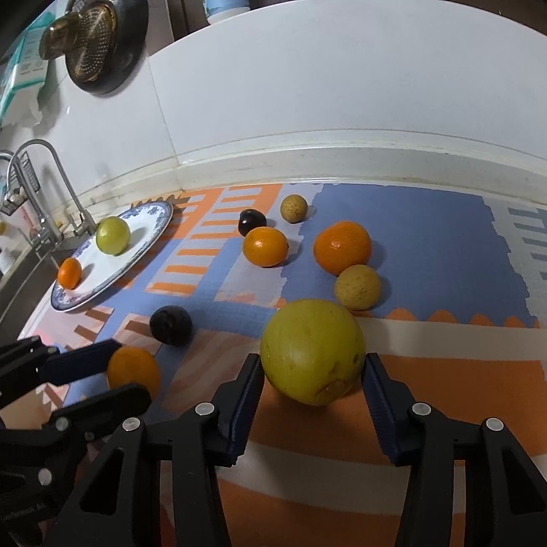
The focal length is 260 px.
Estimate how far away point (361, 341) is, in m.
0.110
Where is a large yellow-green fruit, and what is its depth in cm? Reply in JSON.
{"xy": [312, 346], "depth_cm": 10.0}
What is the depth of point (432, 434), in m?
0.063
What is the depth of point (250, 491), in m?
0.095
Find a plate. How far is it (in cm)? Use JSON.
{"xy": [148, 221], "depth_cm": 30.4}
